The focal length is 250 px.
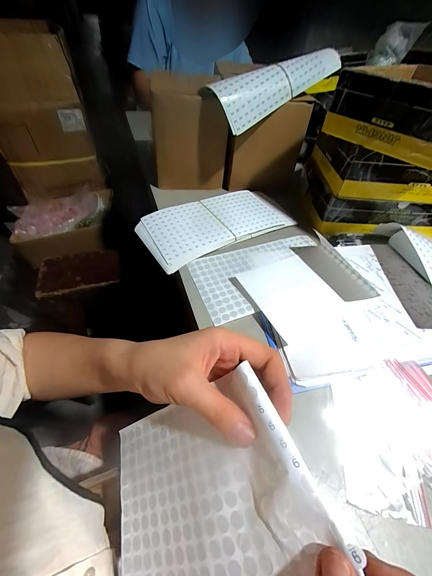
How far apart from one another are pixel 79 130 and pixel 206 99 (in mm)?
677

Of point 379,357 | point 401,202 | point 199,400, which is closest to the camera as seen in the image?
point 199,400

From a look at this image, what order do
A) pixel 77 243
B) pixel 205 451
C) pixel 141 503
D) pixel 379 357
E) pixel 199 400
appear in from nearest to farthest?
pixel 199 400 → pixel 205 451 → pixel 141 503 → pixel 379 357 → pixel 77 243

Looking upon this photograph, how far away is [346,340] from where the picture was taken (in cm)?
31.8

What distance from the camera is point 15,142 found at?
86.1cm

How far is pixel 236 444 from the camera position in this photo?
7.43 inches

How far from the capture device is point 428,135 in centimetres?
29.7

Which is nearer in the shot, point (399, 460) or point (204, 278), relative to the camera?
point (399, 460)

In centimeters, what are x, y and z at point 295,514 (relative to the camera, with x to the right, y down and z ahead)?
(4.9, 14.0, 15.3)

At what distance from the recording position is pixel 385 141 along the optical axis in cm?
32.9

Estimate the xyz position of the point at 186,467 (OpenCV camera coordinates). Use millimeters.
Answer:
(-25, 152, 211)

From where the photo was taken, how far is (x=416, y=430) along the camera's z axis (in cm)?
25.0

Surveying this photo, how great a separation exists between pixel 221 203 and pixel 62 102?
695 millimetres

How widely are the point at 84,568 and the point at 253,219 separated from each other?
0.472 metres

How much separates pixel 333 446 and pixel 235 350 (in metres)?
0.149

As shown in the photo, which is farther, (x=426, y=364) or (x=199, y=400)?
(x=426, y=364)

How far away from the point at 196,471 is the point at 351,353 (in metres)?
0.220

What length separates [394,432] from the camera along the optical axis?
249mm

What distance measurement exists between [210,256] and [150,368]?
238 millimetres

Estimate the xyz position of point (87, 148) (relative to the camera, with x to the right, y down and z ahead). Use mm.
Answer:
(-469, -507, 905)

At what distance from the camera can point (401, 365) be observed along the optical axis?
293 millimetres

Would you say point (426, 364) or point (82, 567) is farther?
point (426, 364)

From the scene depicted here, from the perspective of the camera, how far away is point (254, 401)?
0.591ft
